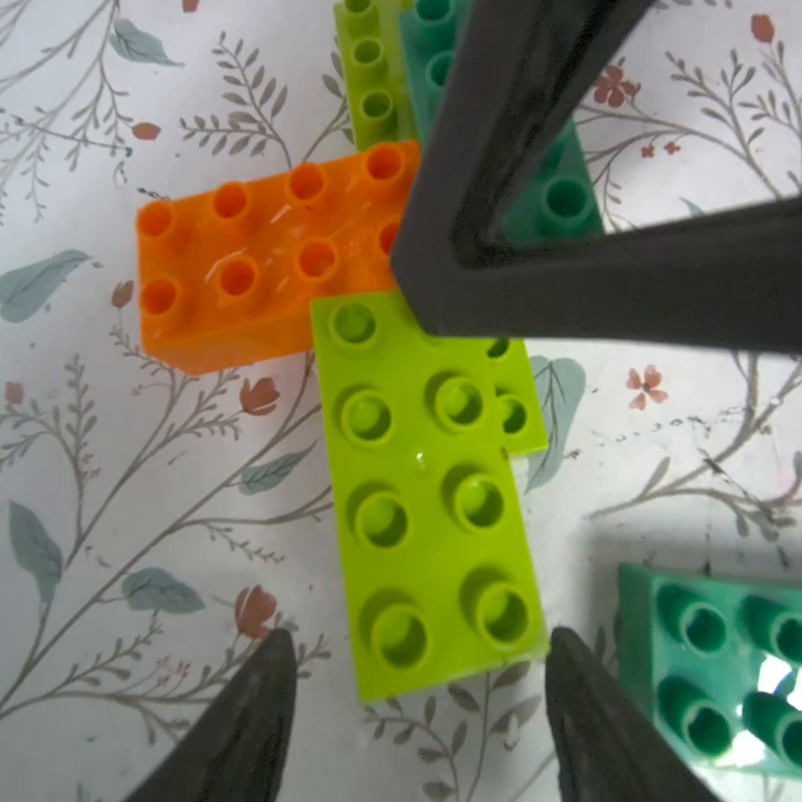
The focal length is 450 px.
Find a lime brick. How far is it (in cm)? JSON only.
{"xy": [427, 499], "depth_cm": 7.8}
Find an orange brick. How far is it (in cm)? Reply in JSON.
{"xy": [260, 256], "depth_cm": 9.5}
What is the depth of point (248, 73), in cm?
14.6
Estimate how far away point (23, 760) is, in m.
0.112
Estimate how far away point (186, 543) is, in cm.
11.8
